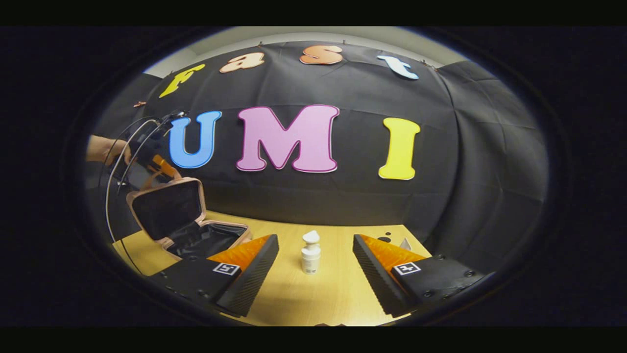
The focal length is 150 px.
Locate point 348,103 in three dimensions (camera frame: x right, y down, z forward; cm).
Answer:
(12.1, -33.6, 42.5)

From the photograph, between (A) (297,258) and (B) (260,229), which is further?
(B) (260,229)

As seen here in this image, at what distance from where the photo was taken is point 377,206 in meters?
0.563

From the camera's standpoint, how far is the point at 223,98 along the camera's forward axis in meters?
0.419

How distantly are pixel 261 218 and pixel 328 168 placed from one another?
1.262 feet

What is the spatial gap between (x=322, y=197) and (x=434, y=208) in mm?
596

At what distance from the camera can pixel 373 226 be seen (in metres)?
0.618

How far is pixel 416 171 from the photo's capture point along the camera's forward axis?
495 millimetres

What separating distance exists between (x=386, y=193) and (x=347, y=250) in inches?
11.42

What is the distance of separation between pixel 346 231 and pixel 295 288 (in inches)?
14.32

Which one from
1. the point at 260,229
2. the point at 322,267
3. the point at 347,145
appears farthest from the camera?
the point at 260,229

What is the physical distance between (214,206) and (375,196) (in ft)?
2.460

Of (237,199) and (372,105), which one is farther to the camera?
(237,199)

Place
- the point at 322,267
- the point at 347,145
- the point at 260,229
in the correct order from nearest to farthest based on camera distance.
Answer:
the point at 322,267, the point at 347,145, the point at 260,229

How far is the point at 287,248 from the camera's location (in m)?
0.480

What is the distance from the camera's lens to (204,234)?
0.455 meters

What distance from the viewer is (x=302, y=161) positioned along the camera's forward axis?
50.2cm

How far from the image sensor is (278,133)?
46.7cm

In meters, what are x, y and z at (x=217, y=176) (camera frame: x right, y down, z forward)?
(-0.422, -0.058, 0.545)

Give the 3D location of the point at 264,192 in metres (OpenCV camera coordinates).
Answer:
(-0.194, 0.018, 0.562)

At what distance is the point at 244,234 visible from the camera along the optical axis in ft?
1.492

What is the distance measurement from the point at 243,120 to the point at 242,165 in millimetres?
206
